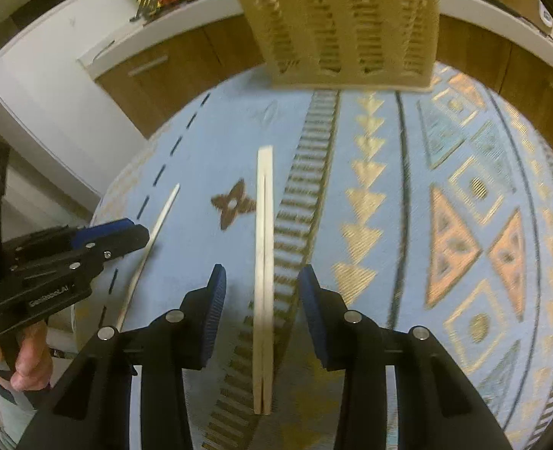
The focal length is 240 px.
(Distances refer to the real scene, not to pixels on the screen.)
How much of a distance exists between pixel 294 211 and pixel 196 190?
3.67 inches

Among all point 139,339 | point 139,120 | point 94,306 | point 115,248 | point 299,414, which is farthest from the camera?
point 139,120

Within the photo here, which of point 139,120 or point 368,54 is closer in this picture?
point 368,54

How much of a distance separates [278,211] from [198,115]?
0.589 ft

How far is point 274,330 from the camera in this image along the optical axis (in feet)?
0.443

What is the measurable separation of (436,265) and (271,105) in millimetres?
211

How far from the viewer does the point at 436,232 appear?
0.132m

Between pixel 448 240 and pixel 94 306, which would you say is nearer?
pixel 448 240

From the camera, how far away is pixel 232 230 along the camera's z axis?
17.3cm

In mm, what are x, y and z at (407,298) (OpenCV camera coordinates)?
(79, 45, 122)

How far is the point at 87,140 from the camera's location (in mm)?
466

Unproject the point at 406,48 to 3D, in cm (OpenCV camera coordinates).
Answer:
(12.3, -15.9, 14.4)

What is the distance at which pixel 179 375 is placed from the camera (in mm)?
54

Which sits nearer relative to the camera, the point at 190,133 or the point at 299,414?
the point at 299,414

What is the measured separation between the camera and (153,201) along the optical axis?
21.1cm

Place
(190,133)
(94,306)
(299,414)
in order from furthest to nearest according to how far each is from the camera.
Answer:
(190,133) → (94,306) → (299,414)

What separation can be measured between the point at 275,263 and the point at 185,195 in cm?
10.8

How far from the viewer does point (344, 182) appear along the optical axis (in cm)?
16.5

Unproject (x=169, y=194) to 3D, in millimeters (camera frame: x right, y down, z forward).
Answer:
(-103, -29, 209)

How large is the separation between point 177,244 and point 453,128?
0.880ft

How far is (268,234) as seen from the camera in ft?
0.528

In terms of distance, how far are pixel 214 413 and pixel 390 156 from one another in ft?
0.745

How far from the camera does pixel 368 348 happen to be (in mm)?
65
